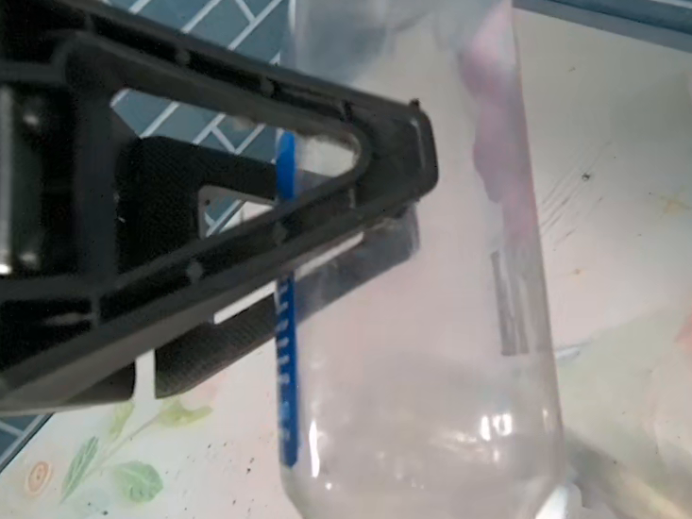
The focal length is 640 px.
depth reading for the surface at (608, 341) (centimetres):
38
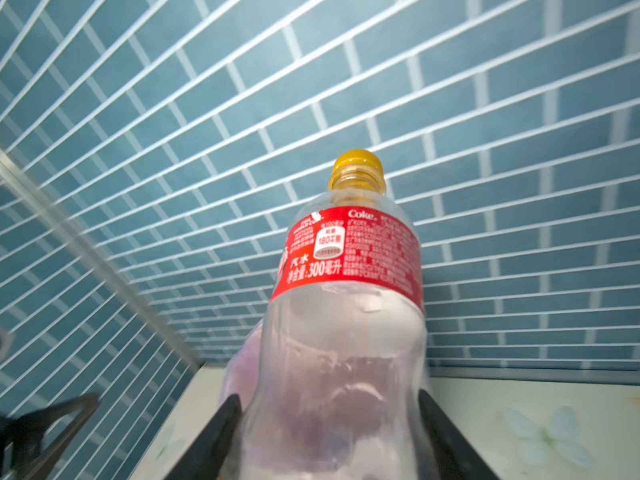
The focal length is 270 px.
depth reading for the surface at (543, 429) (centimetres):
42
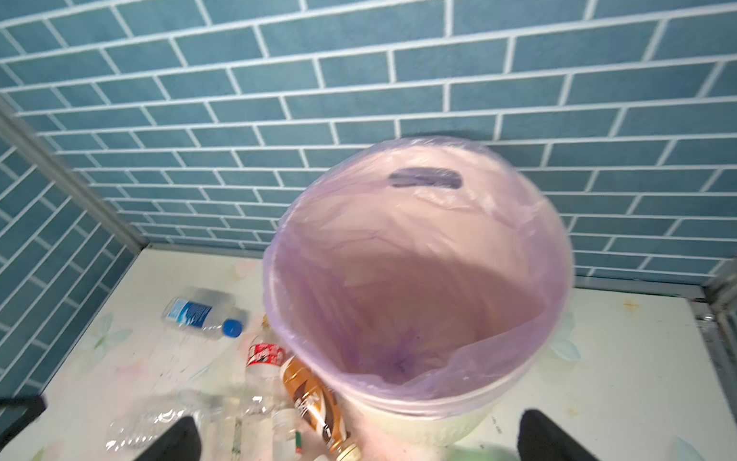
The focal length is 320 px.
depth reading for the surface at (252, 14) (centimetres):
38
